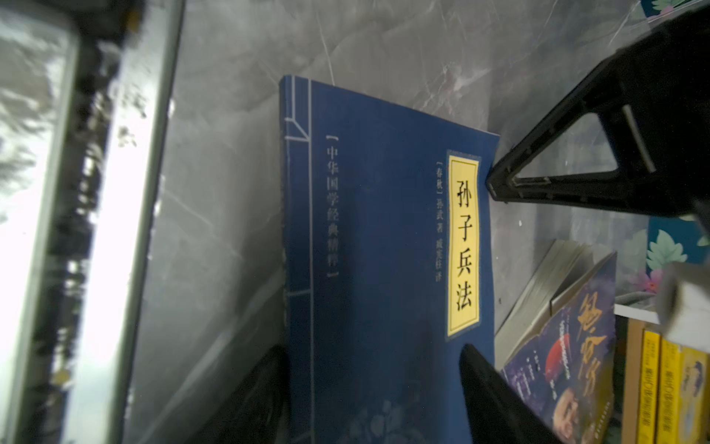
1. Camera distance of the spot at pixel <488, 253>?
6.2 inches
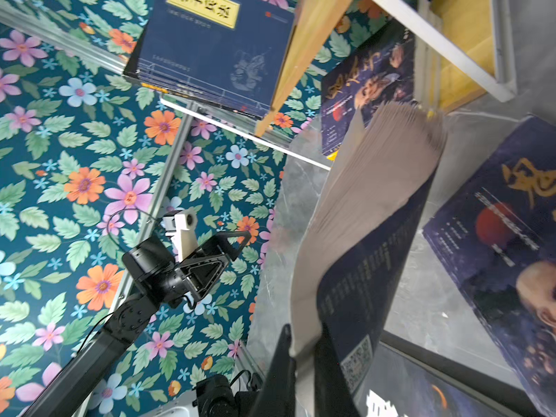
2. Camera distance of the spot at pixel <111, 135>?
32.6 inches
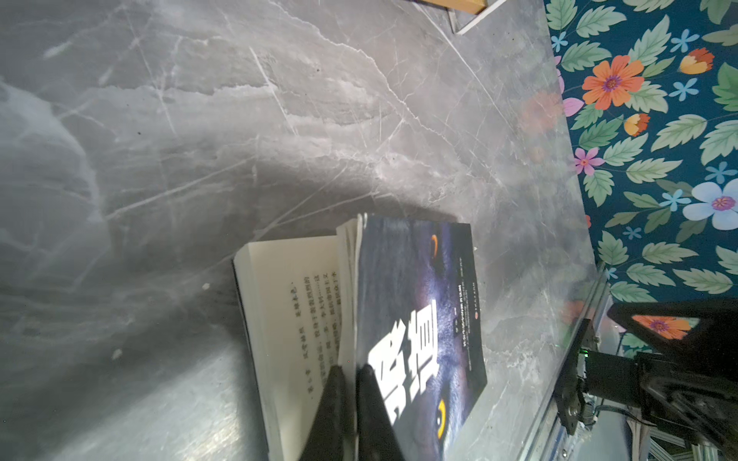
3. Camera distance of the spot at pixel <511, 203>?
13.5 inches
